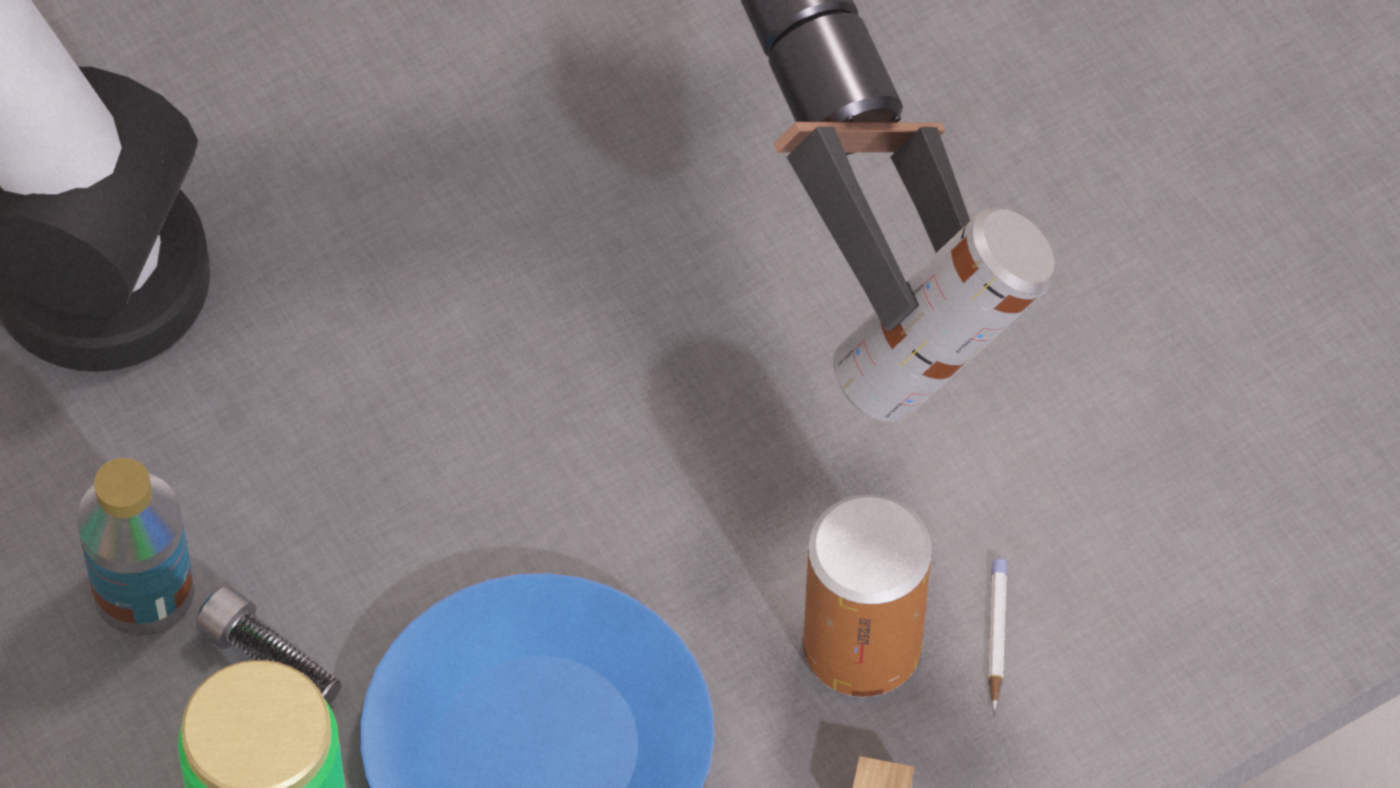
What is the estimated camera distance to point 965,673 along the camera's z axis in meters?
2.714

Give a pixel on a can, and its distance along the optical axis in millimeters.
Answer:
(866, 595), 2601 millimeters

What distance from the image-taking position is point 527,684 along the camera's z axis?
2704mm

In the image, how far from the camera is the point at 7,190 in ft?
8.869

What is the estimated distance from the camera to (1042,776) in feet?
8.803

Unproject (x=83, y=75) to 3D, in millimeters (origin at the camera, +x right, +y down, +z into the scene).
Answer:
(-339, -175, 2690)

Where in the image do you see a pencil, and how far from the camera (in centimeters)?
[997, 627], 272.0 centimeters

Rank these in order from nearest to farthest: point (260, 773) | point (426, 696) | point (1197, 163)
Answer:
point (260, 773) → point (426, 696) → point (1197, 163)

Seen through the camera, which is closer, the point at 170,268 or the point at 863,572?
the point at 863,572

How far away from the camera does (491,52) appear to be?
9.564 feet

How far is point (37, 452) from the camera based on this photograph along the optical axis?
9.117 feet

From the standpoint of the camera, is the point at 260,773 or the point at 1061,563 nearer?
the point at 260,773

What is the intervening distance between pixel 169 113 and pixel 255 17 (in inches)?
7.92

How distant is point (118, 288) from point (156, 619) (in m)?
0.185

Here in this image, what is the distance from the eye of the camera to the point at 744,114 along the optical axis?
289.5 centimetres

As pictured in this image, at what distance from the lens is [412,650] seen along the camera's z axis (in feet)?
8.850

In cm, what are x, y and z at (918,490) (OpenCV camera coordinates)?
(12.4, 5.5, 277.1)

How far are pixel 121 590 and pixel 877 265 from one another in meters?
0.464

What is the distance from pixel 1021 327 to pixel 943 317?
0.306 metres
